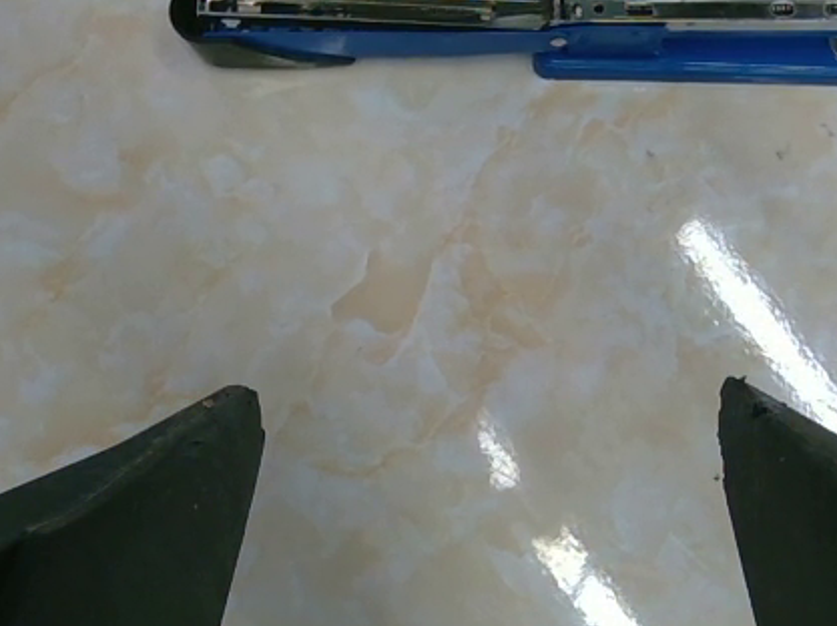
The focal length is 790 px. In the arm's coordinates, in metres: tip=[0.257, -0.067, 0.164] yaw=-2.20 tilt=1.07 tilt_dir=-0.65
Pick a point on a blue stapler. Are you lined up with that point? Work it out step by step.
Blue stapler: at (833, 33)
Where the gripper would land, going straight down: (476, 432)
Offset right in the image ≈ 0.139 m
Offset up in the image ≈ 0.153 m
Image right, in the arm's axes = (cos(yaw), sin(yaw)) = (cos(-2.20), sin(-2.20)) = (-0.589, -0.808)
Image up, in the arm's axes = (-sin(yaw), cos(yaw)) = (0.808, -0.589)
Move = offset right * image right + offset up * image up = 0.139 * (-0.589, -0.808) + 0.153 * (0.808, -0.589) = (0.042, -0.202) m
New position = tip + move = (0.257, -0.067) + (0.042, -0.202) = (0.299, -0.269) m
Distance to move = sqrt(0.042^2 + (-0.202)^2) = 0.206 m
Lined up (within 0.02 m)? 0.206 >= 0.02, so no
